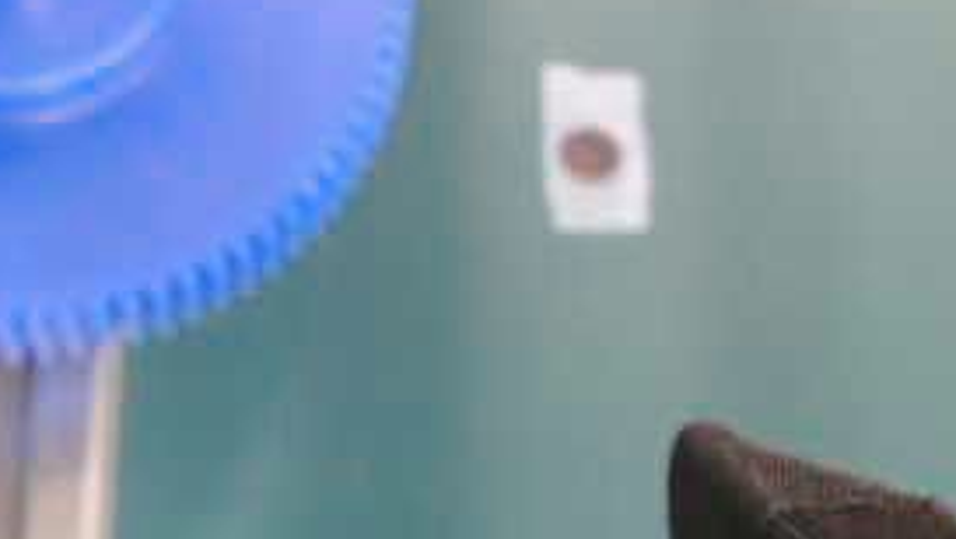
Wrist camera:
Please work out how wide the small white tag near (x=597, y=173) is. I need it in millimetres. Tell me briefly.
That'd be about 19 millimeters.
For this image, determine the depth of the small white tag near (x=597, y=173). I need it in millimetres. Tell me briefly.
390 millimeters.
